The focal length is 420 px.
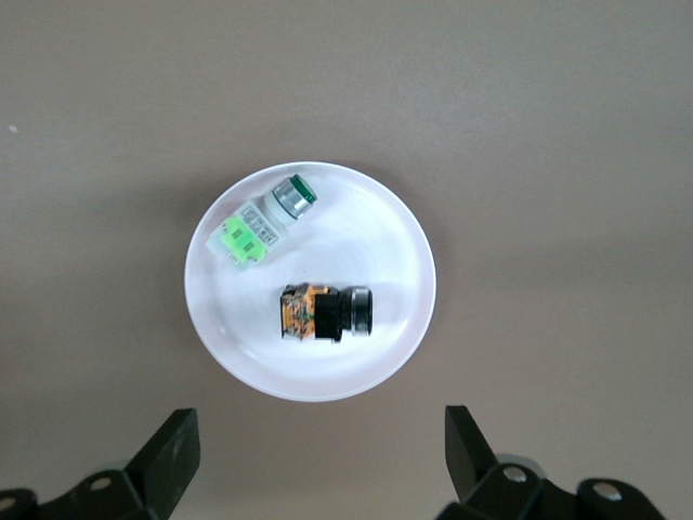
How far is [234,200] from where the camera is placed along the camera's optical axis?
29.3 centimetres

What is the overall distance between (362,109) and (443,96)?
5.7 centimetres

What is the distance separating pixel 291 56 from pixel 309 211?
0.106m

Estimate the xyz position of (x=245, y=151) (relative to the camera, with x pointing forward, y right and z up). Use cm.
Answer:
(30.0, -7.4, 7.9)

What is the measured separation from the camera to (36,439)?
1.175 feet

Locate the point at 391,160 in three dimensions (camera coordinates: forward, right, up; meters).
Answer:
(0.303, 0.031, 0.073)

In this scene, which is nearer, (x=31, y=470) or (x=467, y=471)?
(x=467, y=471)

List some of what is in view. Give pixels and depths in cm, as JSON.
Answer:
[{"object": "switch", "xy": [325, 311], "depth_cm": 30.4}, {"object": "plate", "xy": [413, 325], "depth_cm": 32.4}]

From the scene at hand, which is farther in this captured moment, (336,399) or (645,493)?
(645,493)

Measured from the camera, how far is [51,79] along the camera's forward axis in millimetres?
286

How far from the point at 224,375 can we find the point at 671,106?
0.393 metres

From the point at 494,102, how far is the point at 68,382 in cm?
40.0

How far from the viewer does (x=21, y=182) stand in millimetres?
304

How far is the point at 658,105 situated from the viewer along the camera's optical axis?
0.294 meters

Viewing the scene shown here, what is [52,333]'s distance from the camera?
33.4 centimetres

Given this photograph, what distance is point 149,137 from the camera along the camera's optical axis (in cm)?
29.7

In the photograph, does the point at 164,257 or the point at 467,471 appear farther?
the point at 164,257

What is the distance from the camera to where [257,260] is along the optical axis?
0.295m
